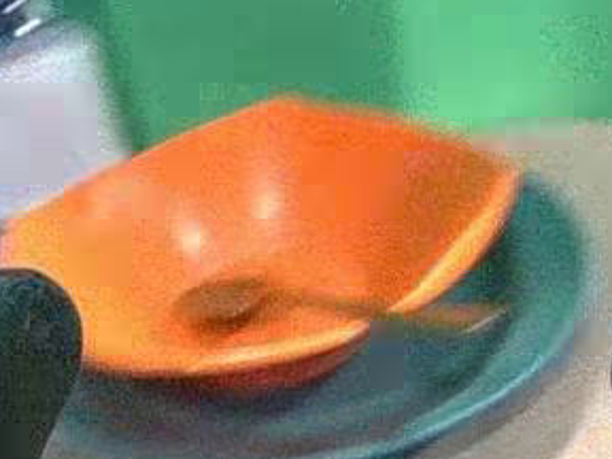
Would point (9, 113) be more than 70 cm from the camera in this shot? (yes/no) no
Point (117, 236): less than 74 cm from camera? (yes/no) yes
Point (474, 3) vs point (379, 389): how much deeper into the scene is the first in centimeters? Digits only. 16.4
